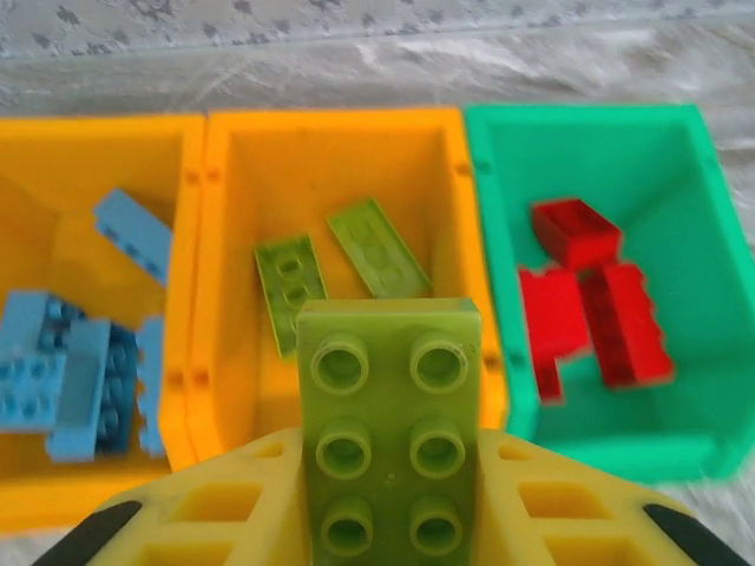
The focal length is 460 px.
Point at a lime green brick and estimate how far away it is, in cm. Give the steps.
Position in the image: (389, 413)
Edge pixels: (303, 432), (478, 432)
Size in the image = 478 - 303 = 175 px
True size: about 3.0 cm
Distance from the camera = focal length * true size / size in the image = 460 * 3.0 / 175 = 7.9 cm
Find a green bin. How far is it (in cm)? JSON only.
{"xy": [614, 142], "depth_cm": 23.8}
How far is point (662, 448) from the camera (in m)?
0.207
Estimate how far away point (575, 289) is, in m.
0.217
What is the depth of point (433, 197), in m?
0.245
